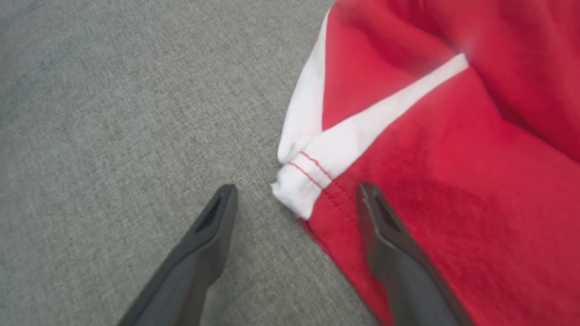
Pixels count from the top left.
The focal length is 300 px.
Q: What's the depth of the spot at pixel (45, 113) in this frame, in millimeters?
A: 139 mm
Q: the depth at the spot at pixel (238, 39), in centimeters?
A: 15.2 cm
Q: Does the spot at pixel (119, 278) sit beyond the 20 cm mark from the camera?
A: No
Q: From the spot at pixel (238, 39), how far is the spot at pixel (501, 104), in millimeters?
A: 123 mm
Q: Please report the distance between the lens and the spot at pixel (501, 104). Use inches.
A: 4.5 in
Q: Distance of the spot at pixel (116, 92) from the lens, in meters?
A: 0.140 m
